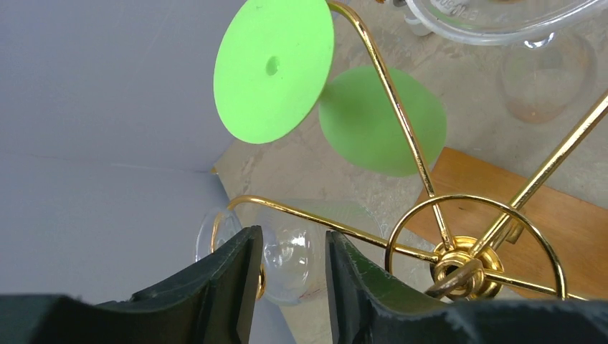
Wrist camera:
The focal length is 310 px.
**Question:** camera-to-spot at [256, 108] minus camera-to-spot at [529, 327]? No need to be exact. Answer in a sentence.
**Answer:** The spot at [256, 108] is more remote from the camera than the spot at [529, 327] by 12 centimeters.

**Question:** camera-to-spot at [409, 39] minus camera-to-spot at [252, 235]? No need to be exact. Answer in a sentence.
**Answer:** The spot at [409, 39] is more remote from the camera than the spot at [252, 235] by 32 centimeters.

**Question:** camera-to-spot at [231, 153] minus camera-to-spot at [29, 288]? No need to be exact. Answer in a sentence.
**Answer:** The spot at [231, 153] is more remote from the camera than the spot at [29, 288] by 31 centimeters.

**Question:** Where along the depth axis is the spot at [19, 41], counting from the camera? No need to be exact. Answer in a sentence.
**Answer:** In this image, the depth of the spot at [19, 41] is roughly 35 centimeters.

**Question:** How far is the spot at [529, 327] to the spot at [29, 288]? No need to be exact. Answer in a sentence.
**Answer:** As the crow flies, the spot at [529, 327] to the spot at [29, 288] is 50 centimeters.

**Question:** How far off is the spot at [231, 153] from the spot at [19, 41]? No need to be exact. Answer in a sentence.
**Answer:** The direct distance between the spot at [19, 41] and the spot at [231, 153] works out to 37 centimeters.

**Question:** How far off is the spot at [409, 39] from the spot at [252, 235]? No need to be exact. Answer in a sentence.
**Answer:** Going straight from the spot at [252, 235] to the spot at [409, 39] covers 43 centimeters.

